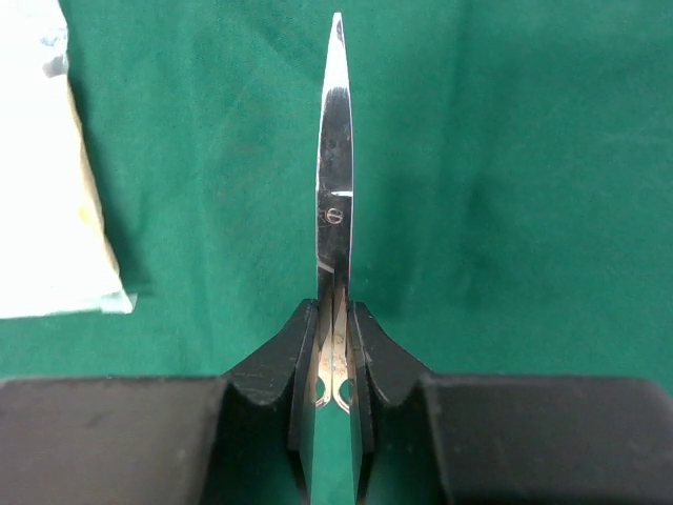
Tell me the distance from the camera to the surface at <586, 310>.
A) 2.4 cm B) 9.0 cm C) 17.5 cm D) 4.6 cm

C

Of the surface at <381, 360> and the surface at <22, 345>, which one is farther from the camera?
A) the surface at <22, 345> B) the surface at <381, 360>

A

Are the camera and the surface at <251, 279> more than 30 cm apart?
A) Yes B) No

B

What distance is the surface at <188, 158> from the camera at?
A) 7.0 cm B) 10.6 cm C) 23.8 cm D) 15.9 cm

D

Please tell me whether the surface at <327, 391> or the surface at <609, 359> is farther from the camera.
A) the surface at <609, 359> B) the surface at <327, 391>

A

